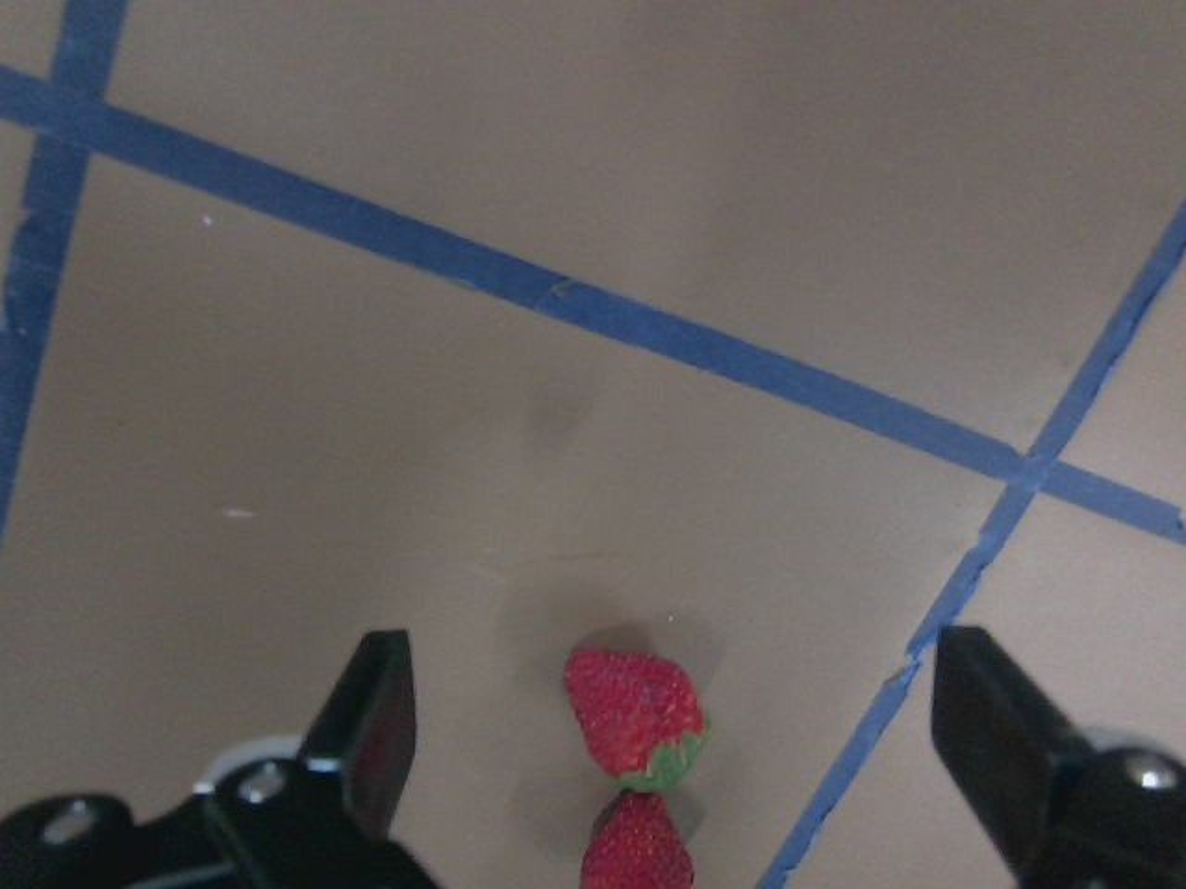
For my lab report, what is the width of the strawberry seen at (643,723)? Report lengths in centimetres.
2.9 centimetres
